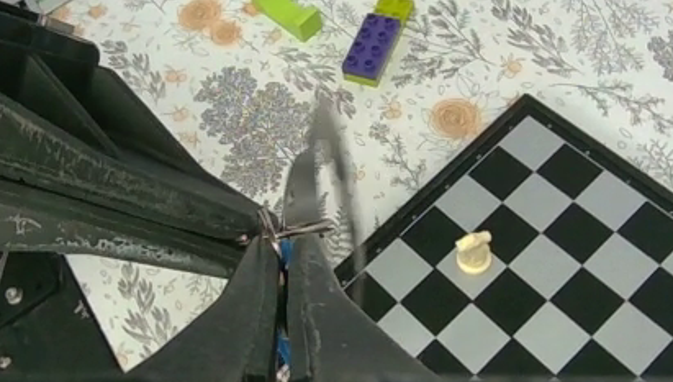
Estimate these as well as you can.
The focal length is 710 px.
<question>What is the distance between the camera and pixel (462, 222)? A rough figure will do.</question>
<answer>53 centimeters</answer>
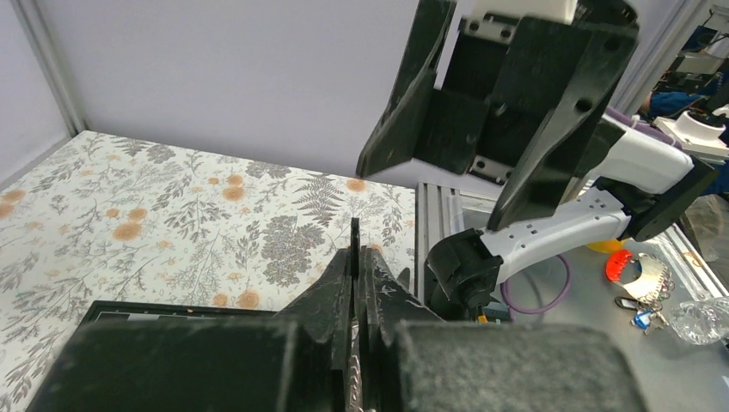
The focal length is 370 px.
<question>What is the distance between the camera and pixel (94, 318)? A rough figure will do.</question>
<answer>46 centimeters</answer>
